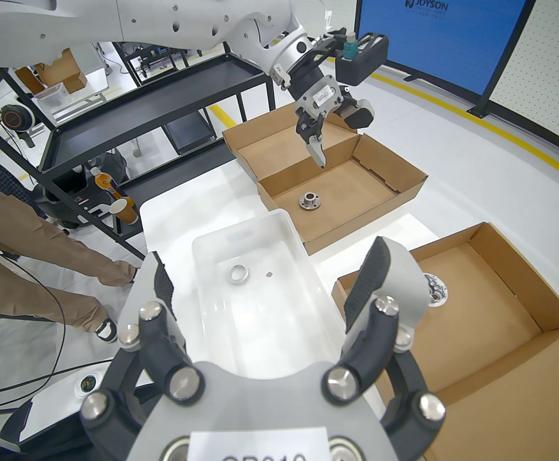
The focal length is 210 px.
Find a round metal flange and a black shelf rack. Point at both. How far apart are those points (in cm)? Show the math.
Round metal flange: at (310, 200), depth ≈ 51.7 cm
Black shelf rack: at (131, 127), depth ≈ 63.8 cm
Offset in the image plane ≈ 58.5 cm
Depth offset = 63.8 - 51.7 = 12.1 cm
Distance = √(offset in the image plane² + depth offset²) = √(58.5² + 12.1²) = 59.7 cm
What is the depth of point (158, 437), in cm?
4.9
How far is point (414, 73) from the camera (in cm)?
162.6
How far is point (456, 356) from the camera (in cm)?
31.8
